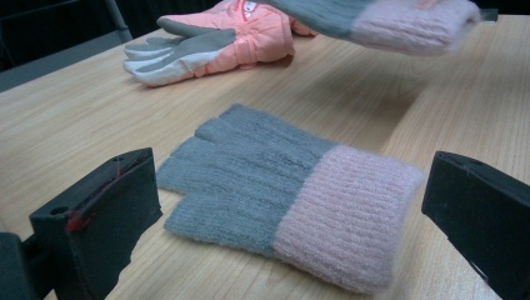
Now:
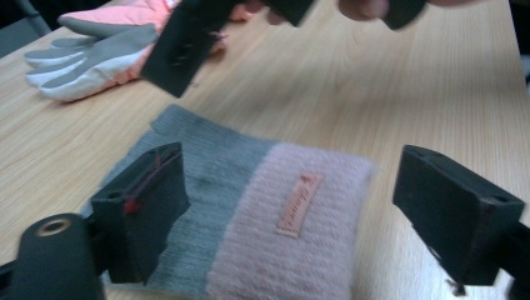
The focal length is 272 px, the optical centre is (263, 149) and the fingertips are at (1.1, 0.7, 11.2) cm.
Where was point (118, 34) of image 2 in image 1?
[203, 34]
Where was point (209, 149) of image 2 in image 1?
[270, 139]
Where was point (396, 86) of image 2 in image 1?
[462, 99]
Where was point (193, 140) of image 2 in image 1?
[254, 129]
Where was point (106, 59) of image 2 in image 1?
[191, 53]
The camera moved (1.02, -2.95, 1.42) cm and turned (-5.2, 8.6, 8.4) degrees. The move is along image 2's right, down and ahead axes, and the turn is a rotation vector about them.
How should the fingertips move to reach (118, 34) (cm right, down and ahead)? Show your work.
Same point in image 1: (203, 34)
Lens distortion: small
Corrected for the turn = (203, 34) rotated by (5.2, -8.6, -8.4) degrees = (135, 11)
Shift in y = 11 - 34 = -23 px
Pixels from centre = 11 - 149 = -138 px
Depth = (focal length × move down - pixels from centre × move ahead) / shift = (272 × (-2.95) - (-138) × 1.42) / (-23) = (-802.4 - (-195.96)) / (-23) = -606.44 / (-23) = 26.4 cm
Right of the camera ≈ -14.4 cm
Down from the camera ≈ -11.3 cm
From the fingertips = (right, down, depth) - fingertips = (-14.4, -11.3, 26.4) - (1.1, 0.7, 11.2) = (-15.5, -12.0, 15.2) cm
Is that point where the fingertips would close? no
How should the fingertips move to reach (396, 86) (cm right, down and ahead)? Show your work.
Same point in image 1: (462, 99)
Lens distortion: small
Corrected for the turn = (462, 99) rotated by (5.2, -8.6, -8.4) degrees = (399, 55)
Shift in y = 55 - 86 = -31 px
Pixels from centre = 55 - 149 = -94 px
Depth = (focal length × move down - pixels from centre × move ahead) / shift = (272 × (-2.95) - (-94) × 1.42) / (-31) = (-802.4 - (-133.48)) / (-31) = -668.92 / (-31) = 21.6 cm
Right of the camera = (x - centre x) × depth / focal length = (396 - 263) × 21.6 / 272 = 10.6 cm
Down from the camera = (y - centre y) × depth / focal length = (86 - 149) × 21.6 / 272 = -5.0 cm
From the fingertips = (right, down, depth) - fingertips = (10.6, -5.0, 21.6) - (1.1, 0.7, 11.2) = (9.5, -5.7, 10.4) cm
Is that point where the fingertips would close? no
